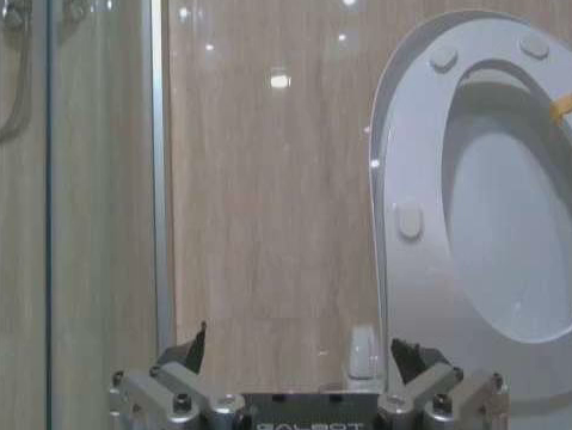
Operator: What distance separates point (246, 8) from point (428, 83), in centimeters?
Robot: 53.0 cm
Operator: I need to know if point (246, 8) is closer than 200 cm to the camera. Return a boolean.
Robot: true
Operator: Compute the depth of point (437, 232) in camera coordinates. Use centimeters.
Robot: 50.3 cm
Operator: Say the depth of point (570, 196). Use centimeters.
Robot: 54.8 cm
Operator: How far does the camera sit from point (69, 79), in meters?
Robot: 0.542 m
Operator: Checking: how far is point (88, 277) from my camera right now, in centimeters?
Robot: 57.1 cm
